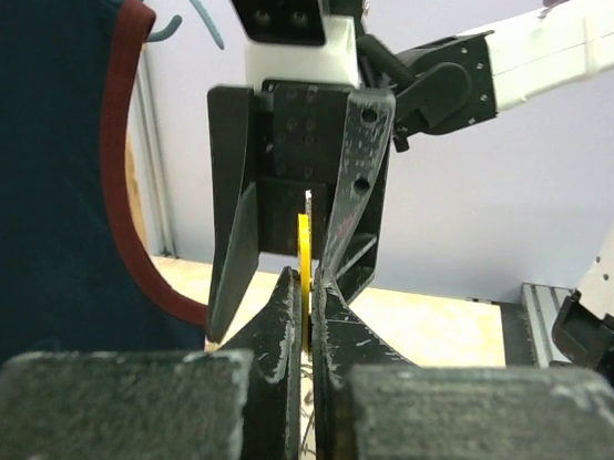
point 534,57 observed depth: 0.285 metres.
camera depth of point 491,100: 0.284 metres.
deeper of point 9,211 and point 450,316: Point 450,316.
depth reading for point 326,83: 0.214 metres.
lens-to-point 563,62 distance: 0.290 metres.
